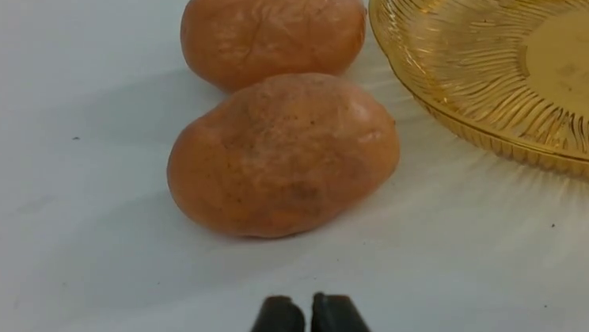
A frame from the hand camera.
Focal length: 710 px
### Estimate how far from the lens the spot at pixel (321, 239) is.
Roughly 29.2 centimetres.

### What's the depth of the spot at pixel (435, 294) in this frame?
I'd estimate 26.7 centimetres.

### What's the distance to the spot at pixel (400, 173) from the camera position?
About 31.7 centimetres from the camera.

